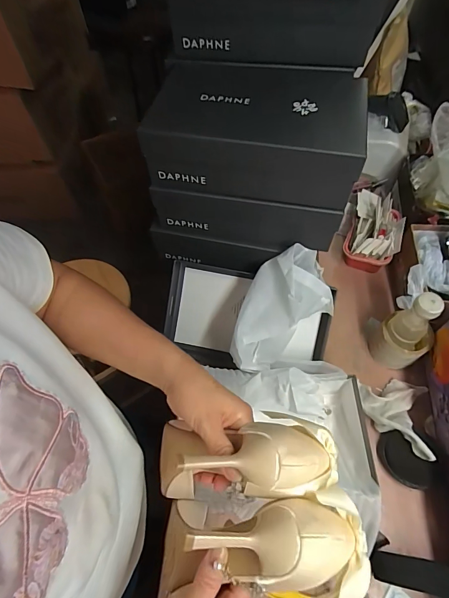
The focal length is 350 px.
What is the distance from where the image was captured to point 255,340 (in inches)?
22.81

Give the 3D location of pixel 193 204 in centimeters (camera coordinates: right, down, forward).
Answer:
(-4.9, -15.1, 55.5)

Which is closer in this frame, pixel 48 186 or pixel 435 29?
pixel 435 29

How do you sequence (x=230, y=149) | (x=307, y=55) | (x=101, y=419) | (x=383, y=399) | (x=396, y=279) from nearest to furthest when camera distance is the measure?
1. (x=101, y=419)
2. (x=230, y=149)
3. (x=307, y=55)
4. (x=383, y=399)
5. (x=396, y=279)

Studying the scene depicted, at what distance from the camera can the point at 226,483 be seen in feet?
1.161

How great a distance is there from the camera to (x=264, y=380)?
0.556 metres

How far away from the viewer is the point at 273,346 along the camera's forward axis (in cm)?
64.9

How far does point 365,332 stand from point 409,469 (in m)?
0.262

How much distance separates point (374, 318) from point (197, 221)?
1.385ft

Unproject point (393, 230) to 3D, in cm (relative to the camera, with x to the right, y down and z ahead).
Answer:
(35.5, -14.4, 73.6)

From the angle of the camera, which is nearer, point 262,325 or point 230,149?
point 230,149

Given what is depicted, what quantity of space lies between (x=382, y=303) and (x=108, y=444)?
0.600 m

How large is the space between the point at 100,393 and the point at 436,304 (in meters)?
0.498

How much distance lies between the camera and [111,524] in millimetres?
383

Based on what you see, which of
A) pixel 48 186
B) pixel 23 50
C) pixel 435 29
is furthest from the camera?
pixel 48 186

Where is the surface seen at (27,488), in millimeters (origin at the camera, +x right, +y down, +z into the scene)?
(-147, 142, 264)

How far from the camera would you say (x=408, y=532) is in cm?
55.1

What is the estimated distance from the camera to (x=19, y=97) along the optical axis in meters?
1.304

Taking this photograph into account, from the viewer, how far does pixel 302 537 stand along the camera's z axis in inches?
10.78

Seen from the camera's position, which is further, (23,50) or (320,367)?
(23,50)

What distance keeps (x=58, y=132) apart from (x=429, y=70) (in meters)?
1.337

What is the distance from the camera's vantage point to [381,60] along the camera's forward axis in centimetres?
88.4

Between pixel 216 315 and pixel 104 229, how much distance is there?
1108 mm
